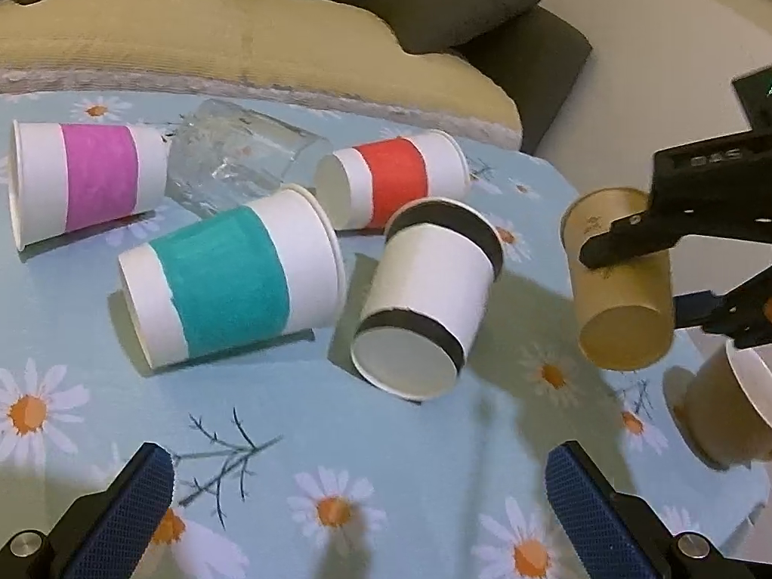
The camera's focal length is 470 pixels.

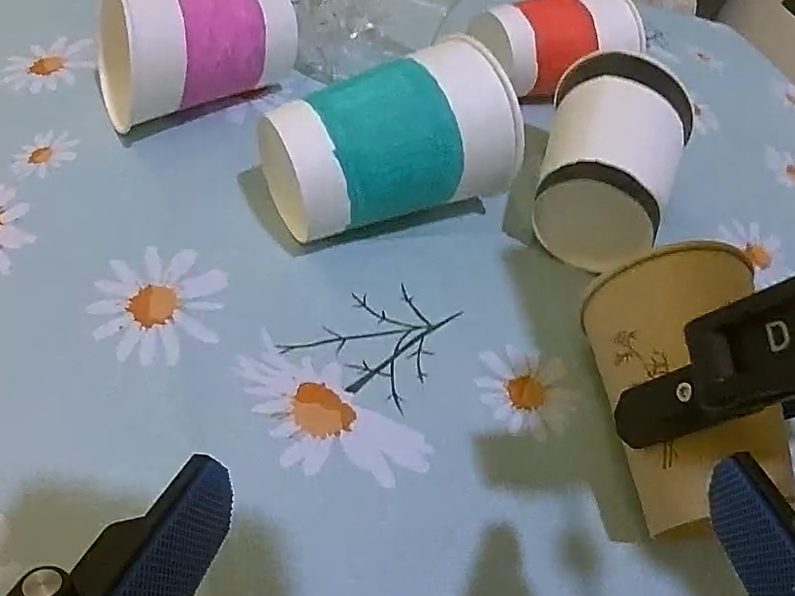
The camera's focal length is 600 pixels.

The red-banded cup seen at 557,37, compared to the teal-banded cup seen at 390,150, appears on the right side in the image.
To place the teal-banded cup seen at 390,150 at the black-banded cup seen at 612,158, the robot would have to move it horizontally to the right in the image.
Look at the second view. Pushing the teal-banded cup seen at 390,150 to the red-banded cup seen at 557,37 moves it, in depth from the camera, farther
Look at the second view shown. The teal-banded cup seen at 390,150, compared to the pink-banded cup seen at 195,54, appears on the right side in the image.
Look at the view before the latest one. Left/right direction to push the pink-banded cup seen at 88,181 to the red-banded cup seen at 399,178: right.
